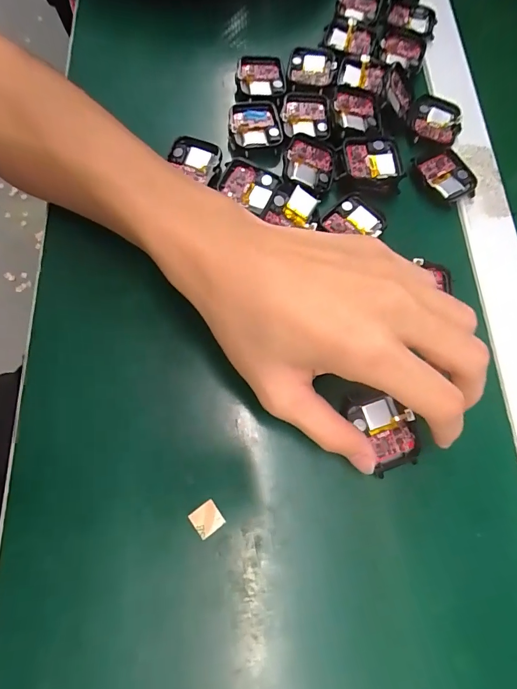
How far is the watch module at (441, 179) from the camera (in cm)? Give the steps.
Endpoints: (412, 175), (475, 176)
True span ≈ 4.7 cm
Span in the image = sqrt((475 - 412)^2 + (176 - 175)^2) = 63 px
Focal length ≈ 380 px
Distance from the camera = focal length * true span / span in the image = 380 * 4.7 / 63 = 28.3 cm
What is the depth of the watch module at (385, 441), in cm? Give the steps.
Endpoints: (369, 394), (404, 463)
True span ≈ 4.6 cm
Span in the image = sqrt((404 - 369)^2 + (463 - 394)^2) = 77 px
Distance from the camera = focal length * true span / span in the image = 380 * 4.6 / 77 = 22.7 cm
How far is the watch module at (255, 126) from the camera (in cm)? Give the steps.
Endpoints: (228, 129), (282, 129)
True span ≈ 4.0 cm
Span in the image = 282 - 228 = 54 px
Distance from the camera = focal length * true span / span in the image = 380 * 4.0 / 54 = 28.1 cm
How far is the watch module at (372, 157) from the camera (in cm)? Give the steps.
Endpoints: (343, 159), (399, 159)
True span ≈ 4.0 cm
Span in the image = 399 - 343 = 56 px
Distance from the camera = focal length * true span / span in the image = 380 * 4.0 / 56 = 27.1 cm
